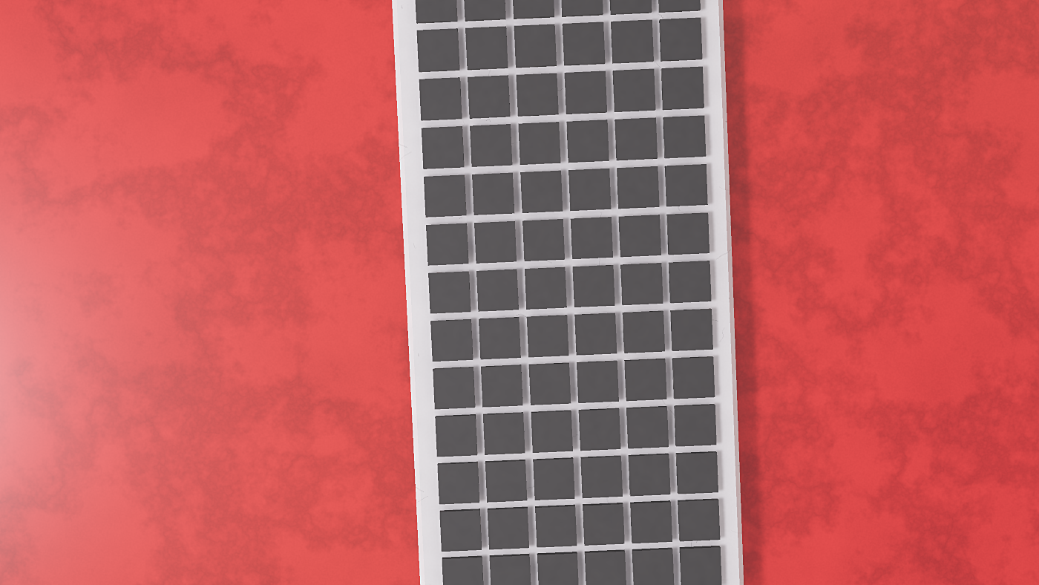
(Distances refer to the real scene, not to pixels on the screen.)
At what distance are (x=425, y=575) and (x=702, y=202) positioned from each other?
0.607 ft

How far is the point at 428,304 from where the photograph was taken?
52.1cm

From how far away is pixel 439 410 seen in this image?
1.717ft

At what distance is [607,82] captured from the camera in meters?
0.517

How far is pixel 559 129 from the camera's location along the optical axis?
1.689 feet

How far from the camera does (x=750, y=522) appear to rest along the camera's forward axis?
21.24 inches

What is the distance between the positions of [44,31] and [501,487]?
0.260 m

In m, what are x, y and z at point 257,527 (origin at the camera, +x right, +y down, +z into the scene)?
(-0.108, 0.097, 0.540)

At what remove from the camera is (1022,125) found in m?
0.531

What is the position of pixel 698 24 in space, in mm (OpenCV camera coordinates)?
(70, -105, 513)

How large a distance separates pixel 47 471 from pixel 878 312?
34.6 centimetres

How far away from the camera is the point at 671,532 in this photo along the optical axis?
1.715ft

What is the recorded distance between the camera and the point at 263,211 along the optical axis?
1.751 ft

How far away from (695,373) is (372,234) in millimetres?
141

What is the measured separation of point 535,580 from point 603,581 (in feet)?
0.090

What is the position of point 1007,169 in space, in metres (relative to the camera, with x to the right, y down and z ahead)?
(0.198, -0.050, 0.532)

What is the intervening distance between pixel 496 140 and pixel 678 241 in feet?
0.268

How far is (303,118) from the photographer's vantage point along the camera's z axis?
0.532m
